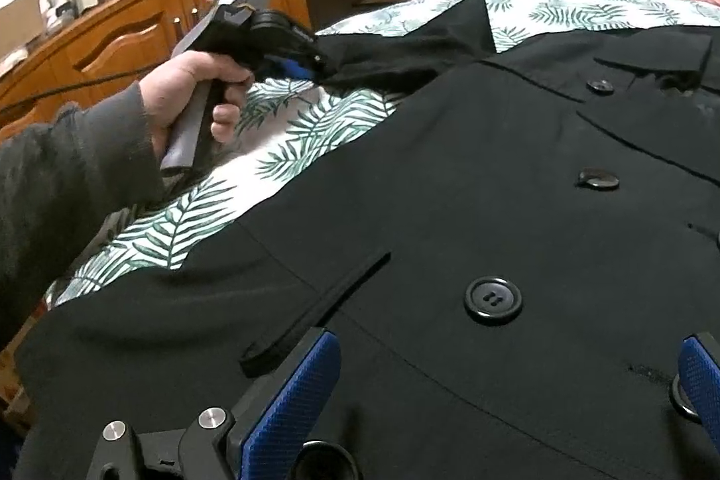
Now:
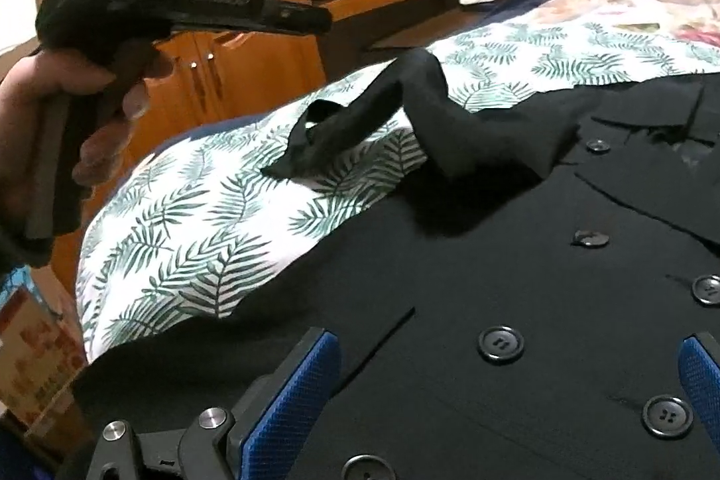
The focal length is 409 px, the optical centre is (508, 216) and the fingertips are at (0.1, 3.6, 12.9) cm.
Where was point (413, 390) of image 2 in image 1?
[383, 356]
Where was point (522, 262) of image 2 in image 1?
[518, 203]
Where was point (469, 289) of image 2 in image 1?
[455, 233]
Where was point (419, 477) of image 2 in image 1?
[387, 470]
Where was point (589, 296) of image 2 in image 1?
[598, 243]
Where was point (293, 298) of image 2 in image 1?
[252, 246]
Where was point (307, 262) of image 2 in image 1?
[272, 206]
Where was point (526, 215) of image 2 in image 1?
[522, 152]
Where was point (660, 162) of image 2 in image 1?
[671, 108]
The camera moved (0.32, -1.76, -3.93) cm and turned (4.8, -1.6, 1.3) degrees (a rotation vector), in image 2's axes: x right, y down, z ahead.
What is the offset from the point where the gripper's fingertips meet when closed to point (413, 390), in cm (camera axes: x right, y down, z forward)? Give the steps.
Match in image 1: (383, 356)
Lens distortion: noticeable, but triangulation still works here
Without the rotation = (383, 356) rotated by (-4.8, 1.6, -1.3) degrees = (395, 397)
Parallax in x = 395 - 413 = -18 px
Pixels from centre = 395 - 508 = -113 px
Depth = (focal length × move right - pixels from centre × move ahead) / parallax = (409 × 0.32 - (-113) × (-3.93)) / (-18) = (130.88 - 444.09) / (-18) = -313.21 / (-18) = 17.4 cm
Right of the camera ≈ -4.4 cm
Down from the camera ≈ 8.1 cm
From the fingertips = (right, down, depth) - fingertips = (-4.4, 8.1, 17.4) - (0.1, 3.6, 12.9) = (-4.5, 4.5, 4.5) cm
Between the fingers? no
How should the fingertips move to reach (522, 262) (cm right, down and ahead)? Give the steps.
Match in image 1: (518, 203)
Lens distortion: small
Without the rotation = (518, 203) rotated by (-4.8, 1.6, -1.3) degrees = (530, 237)
Parallax in y = 237 - 262 = -25 px
Pixels from centre = 237 - 216 = 21 px
Depth = (focal length × move down - pixels from centre × move ahead) / parallax = (409 × (-1.76) - 21 × (-3.93)) / (-25) = (-719.84 - (-82.53)) / (-25) = -637.31 / (-25) = 25.5 cm
Right of the camera = (x - centre x) × depth / focal length = (522 - 508) × 25.5 / 409 = 0.9 cm
Down from the camera = (y - centre y) × depth / focal length = (262 - 216) × 25.5 / 409 = 2.9 cm
From the fingertips = (right, down, depth) - fingertips = (0.9, 2.9, 25.5) - (0.1, 3.6, 12.9) = (0.8, -0.7, 12.6) cm
Between the fingers? no
